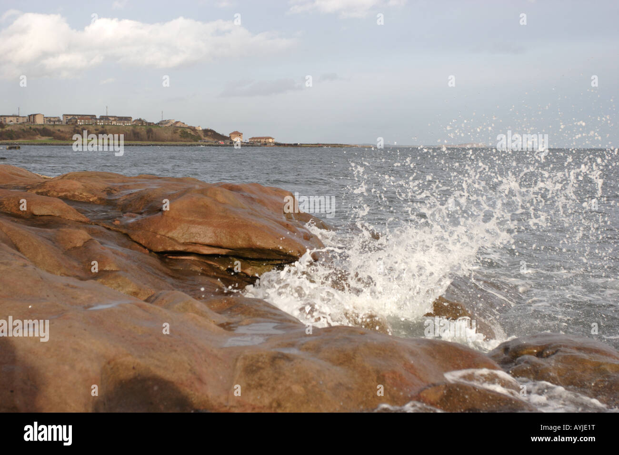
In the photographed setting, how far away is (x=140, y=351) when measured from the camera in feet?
11.4

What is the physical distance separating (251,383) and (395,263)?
6.83 meters

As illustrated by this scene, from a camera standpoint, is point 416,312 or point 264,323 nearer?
point 264,323

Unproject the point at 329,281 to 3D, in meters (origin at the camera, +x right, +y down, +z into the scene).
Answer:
(0.39, 1.06, 8.66)

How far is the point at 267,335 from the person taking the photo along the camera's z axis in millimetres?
4684

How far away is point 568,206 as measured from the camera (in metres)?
23.6

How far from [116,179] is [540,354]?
11.2 meters

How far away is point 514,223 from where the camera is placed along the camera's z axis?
60.4 feet

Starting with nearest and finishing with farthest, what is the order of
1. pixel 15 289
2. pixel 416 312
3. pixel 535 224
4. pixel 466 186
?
1. pixel 15 289
2. pixel 416 312
3. pixel 535 224
4. pixel 466 186

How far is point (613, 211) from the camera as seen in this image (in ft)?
70.7

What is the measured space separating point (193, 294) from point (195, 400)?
3.96 m

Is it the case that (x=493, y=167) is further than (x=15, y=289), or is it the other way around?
(x=493, y=167)

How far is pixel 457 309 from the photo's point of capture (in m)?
8.48

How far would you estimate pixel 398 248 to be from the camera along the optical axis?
35.1 ft

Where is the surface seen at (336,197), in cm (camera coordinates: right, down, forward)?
(145, -163, 2406)

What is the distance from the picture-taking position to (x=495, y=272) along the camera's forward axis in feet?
40.1

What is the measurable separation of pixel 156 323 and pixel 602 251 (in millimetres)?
14727

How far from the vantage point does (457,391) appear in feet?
12.2

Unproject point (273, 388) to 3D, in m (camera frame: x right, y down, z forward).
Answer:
(-0.27, 1.23, 3.39)

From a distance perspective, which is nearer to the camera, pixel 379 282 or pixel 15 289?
pixel 15 289

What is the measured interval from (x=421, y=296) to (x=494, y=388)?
479 centimetres

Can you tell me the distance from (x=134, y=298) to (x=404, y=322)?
16.0 ft
